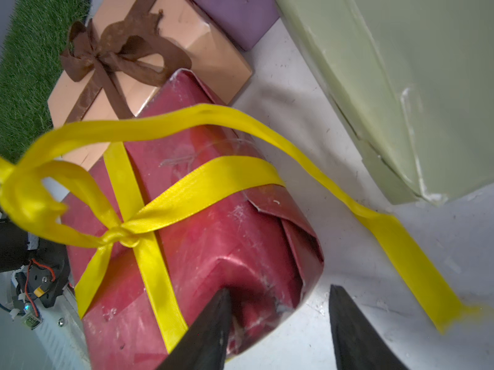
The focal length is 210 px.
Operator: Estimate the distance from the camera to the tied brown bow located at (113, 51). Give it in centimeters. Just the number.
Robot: 15.5
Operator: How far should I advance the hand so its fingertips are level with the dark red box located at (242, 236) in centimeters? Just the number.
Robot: 0.9
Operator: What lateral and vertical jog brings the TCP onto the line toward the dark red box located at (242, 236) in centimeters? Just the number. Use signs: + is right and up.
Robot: (-1.6, 2.7)
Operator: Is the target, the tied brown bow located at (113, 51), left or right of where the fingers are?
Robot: left
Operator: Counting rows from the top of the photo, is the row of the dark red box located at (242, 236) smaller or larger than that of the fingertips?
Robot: smaller
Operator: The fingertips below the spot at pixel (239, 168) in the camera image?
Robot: yes
